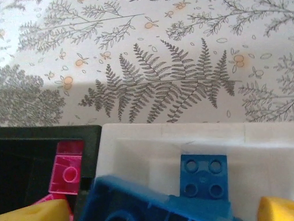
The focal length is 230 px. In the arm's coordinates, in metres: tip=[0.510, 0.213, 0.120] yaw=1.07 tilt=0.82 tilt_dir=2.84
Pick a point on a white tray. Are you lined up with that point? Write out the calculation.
White tray: at (285, 158)
Spot straight below the gripper: (187, 209)
Error right in the image ≈ 0.064 m
Error up in the image ≈ 0.027 m
Image right, in the arm's axes = (cos(yaw), sin(yaw)) = (cos(1.07), sin(1.07)) = (0.480, 0.877)
Image up, in the arm's axes = (-sin(yaw), cos(yaw)) = (-0.877, 0.480)
Move = error right × image right + error up × image up = 0.064 × (0.480, 0.877) + 0.027 × (-0.877, 0.480) = (0.007, 0.069) m
Goal = tip + move = (0.510, 0.213) + (0.007, 0.069) = (0.517, 0.282) m
Length of the move = √(0.007² + 0.069²) = 0.069 m
Lined up (within 0.02 m)? 0.069 ≥ 0.02, so no
